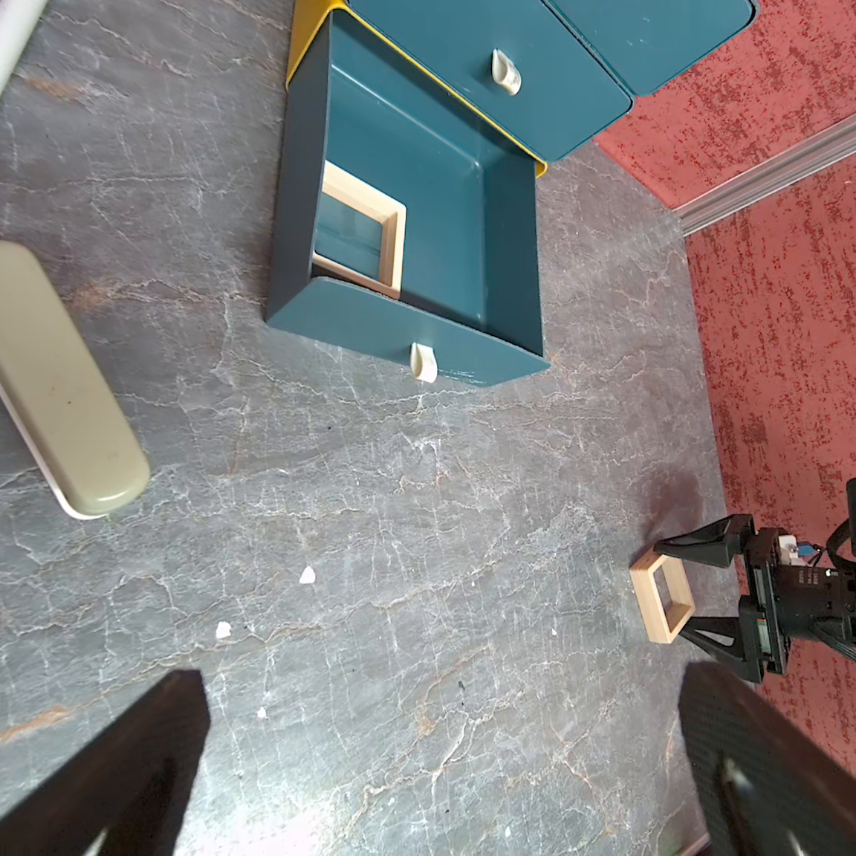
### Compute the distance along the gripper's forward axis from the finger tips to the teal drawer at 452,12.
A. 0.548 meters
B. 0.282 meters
B. 0.282 meters

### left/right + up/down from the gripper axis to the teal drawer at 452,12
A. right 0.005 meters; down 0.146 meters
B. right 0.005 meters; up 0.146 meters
B. right 0.005 meters; up 0.146 meters

